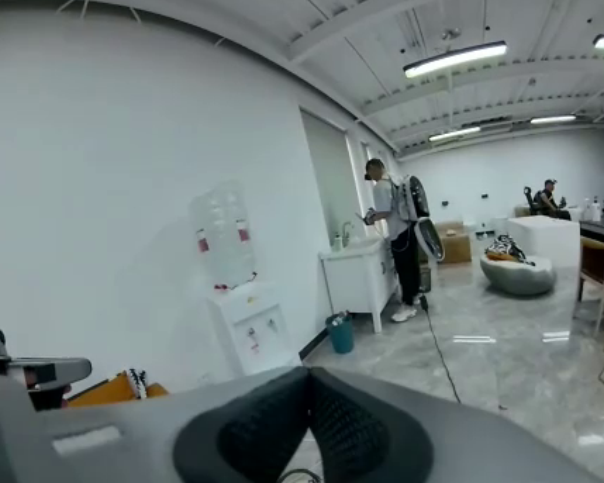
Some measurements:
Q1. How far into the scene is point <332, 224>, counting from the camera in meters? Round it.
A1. 2.5

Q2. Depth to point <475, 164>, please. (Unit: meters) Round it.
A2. 3.9

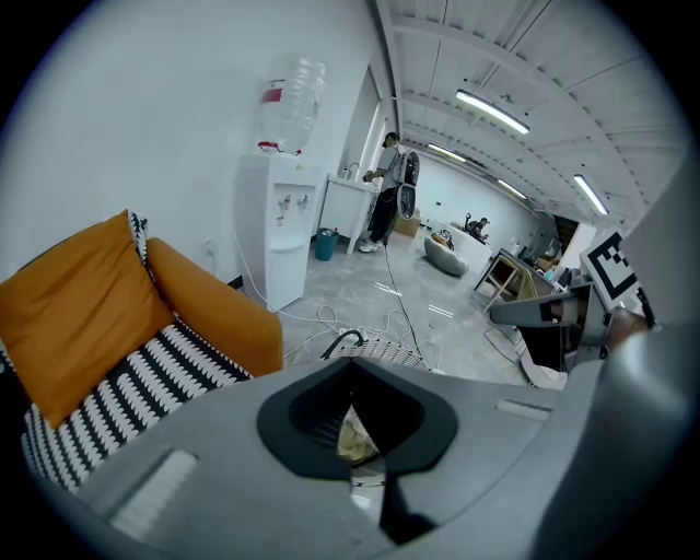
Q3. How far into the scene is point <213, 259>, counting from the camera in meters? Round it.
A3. 0.7

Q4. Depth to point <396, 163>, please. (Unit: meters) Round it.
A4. 1.7

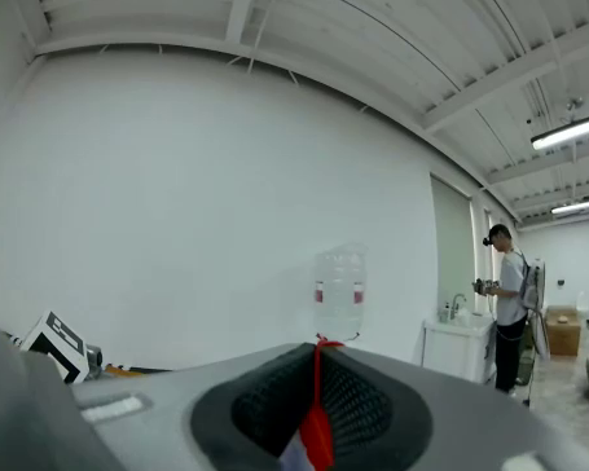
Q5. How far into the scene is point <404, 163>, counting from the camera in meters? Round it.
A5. 1.7

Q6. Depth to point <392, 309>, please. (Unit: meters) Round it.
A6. 1.3

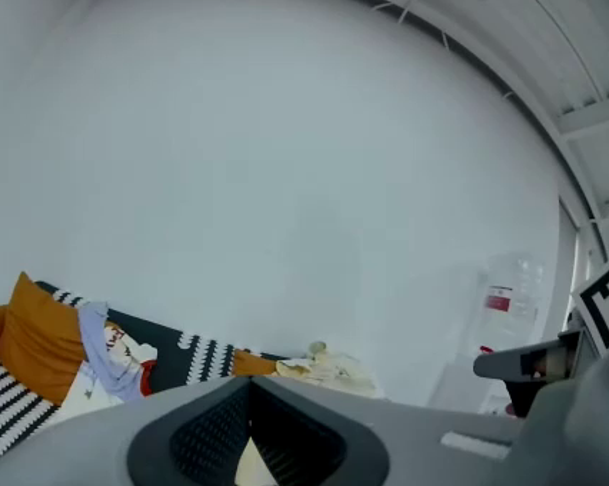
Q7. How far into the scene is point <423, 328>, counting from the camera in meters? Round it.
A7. 0.9

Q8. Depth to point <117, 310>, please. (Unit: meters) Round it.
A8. 0.6

